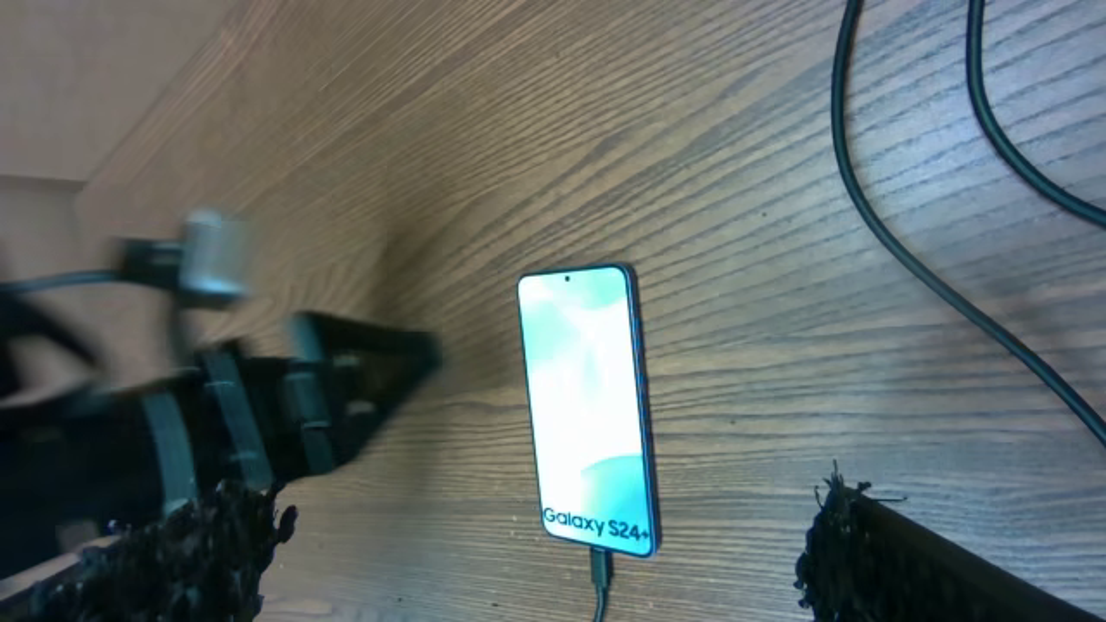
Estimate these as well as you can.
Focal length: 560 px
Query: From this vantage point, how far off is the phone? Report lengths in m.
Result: Roughly 0.309 metres
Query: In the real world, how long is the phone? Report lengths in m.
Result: Roughly 0.157 metres
